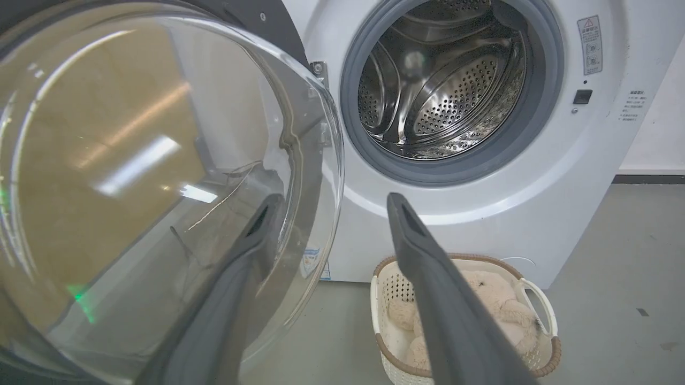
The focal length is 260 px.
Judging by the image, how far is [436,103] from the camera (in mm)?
773

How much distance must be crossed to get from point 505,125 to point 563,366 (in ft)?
1.629

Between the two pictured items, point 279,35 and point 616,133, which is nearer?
point 279,35

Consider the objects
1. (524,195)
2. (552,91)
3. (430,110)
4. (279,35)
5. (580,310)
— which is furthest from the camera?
(430,110)

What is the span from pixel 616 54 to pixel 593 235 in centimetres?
66.8

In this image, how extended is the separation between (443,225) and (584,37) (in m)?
0.371

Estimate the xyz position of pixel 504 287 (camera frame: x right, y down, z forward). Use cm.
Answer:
(31.3, 19.3, 48.6)

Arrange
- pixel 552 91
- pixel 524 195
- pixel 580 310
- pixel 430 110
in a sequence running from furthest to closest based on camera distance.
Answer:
pixel 430 110, pixel 580 310, pixel 524 195, pixel 552 91

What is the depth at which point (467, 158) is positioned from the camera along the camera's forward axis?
0.493 m

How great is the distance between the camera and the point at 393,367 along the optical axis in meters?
0.401

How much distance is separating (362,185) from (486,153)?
23.7 cm

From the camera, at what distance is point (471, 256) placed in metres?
0.558

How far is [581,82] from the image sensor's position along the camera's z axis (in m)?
0.374

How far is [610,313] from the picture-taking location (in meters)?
0.569

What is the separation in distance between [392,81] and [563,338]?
29.56 inches

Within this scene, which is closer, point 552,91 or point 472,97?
point 552,91

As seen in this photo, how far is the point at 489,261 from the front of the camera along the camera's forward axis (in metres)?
0.546

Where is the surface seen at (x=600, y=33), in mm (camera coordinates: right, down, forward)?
(363, -214, 336)

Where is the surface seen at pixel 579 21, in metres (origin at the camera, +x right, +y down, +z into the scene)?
(0.328, -0.227, 0.333)

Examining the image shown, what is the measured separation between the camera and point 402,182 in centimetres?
51.0

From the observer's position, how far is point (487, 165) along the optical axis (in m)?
0.469

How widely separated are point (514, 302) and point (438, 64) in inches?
24.13
